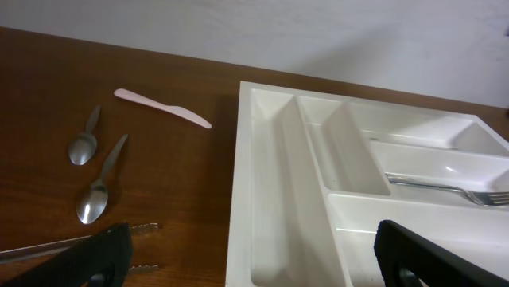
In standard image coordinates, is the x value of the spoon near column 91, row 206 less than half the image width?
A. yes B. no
A.
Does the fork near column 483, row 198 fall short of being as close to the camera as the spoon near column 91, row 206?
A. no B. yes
B.
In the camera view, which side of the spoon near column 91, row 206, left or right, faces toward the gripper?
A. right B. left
A.
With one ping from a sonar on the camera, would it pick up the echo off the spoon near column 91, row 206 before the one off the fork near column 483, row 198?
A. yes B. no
A.
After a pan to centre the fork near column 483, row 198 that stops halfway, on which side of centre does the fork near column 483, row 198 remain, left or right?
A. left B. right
B.
